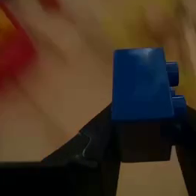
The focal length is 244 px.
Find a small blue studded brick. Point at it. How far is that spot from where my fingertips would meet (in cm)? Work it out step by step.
Where the fingertips would meet: at (149, 110), depth ≈ 10.9 cm
Small blue studded brick: at (143, 86), depth ≈ 8.5 cm
Ahead = object depth − fingertip depth = 8.5 − 10.9 = -2.4 cm
Right of the fingertips ≈ -0.5 cm
Down from the fingertips ≈ -1.3 cm
Distance = √(ahead² + right² + down²) = √((-2.4)² + (-0.5)² + (-1.3)²) = 2.8 cm
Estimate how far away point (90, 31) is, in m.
0.44
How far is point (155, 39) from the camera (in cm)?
35.3
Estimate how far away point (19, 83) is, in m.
0.40
